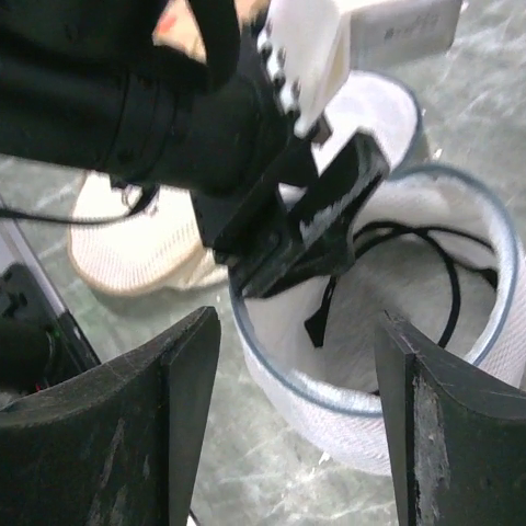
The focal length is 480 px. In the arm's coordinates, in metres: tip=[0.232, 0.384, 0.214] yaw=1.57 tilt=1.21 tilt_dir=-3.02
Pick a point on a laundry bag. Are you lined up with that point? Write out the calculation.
Laundry bag: at (439, 273)
Spot straight below the gripper: (400, 374)
Error right in the image ≈ 0.034 m
Error up in the image ≈ 0.063 m
Image right, in the arm's axes = (cos(yaw), sin(yaw)) = (cos(1.57), sin(1.57)) = (0.001, 1.000)
Image up, in the arm's axes = (-sin(yaw), cos(yaw)) = (-1.000, 0.001)
Move = error right × image right + error up × image up = 0.034 × (0.001, 1.000) + 0.063 × (-1.000, 0.001) = (-0.063, 0.034) m
New position = tip + move = (0.232, 0.384) + (-0.063, 0.034) = (0.169, 0.418) m
Distance to move = √((-0.063)² + 0.034²) = 0.072 m
Lined up (within 0.02 m)? 0.072 ≥ 0.02, so no
